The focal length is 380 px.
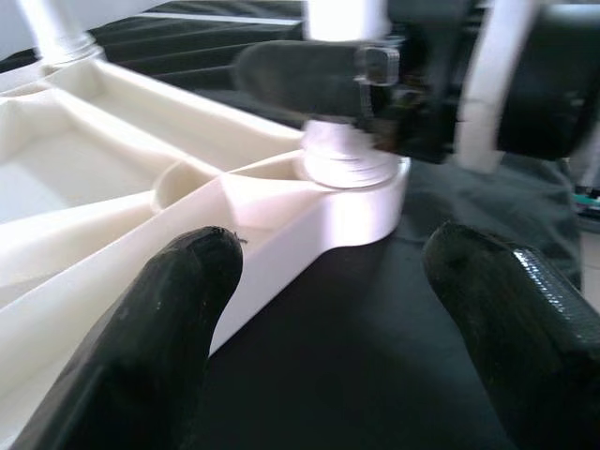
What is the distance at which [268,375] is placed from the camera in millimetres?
157

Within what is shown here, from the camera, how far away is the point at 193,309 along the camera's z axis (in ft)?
0.232

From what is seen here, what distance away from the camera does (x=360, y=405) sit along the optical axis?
14.5 centimetres

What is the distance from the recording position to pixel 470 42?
0.348 ft

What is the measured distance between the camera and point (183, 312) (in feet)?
0.219

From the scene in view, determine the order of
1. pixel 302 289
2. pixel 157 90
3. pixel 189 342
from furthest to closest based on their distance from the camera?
pixel 157 90, pixel 302 289, pixel 189 342

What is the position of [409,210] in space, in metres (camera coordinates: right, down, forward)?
(0.063, -0.010, 0.224)

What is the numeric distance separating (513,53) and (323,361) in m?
0.128

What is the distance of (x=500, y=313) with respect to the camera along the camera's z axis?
0.227 feet

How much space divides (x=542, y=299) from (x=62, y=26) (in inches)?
17.39

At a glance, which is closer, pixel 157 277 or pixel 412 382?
pixel 157 277

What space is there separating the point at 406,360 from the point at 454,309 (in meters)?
0.078

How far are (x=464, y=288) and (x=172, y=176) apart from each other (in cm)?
16.6

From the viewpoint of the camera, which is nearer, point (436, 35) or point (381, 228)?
point (436, 35)

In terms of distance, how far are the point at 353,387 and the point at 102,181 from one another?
0.661 feet

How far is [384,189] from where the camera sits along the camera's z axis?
0.192 metres

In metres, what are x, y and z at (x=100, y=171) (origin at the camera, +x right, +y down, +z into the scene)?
(-0.137, -0.038, 0.256)

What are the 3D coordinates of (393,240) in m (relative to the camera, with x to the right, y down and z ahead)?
(0.050, 0.007, 0.208)

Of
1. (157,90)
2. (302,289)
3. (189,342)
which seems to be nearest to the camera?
(189,342)

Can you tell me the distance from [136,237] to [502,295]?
0.143 metres

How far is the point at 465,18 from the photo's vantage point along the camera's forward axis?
0.340ft

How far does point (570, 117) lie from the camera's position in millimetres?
101

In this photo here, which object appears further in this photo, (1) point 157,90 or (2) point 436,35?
(1) point 157,90
